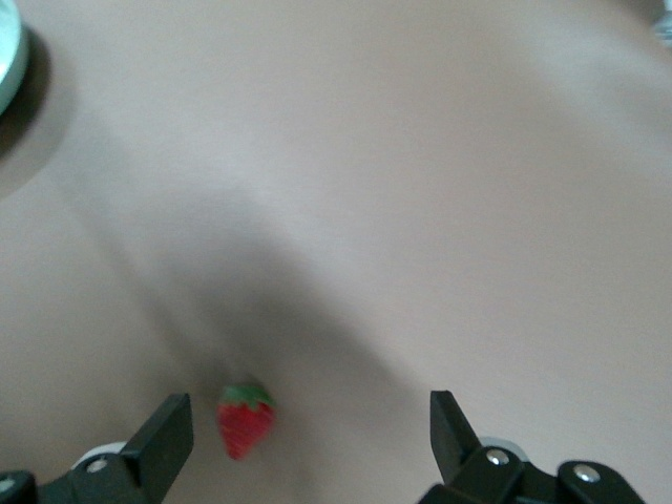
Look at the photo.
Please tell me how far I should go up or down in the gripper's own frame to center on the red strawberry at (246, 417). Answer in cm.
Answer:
Shift 4 centimetres down.
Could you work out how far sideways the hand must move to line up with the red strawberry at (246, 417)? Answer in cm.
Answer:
From here, 4 centimetres left.
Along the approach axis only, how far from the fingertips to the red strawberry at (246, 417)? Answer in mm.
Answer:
Still 62 millimetres.
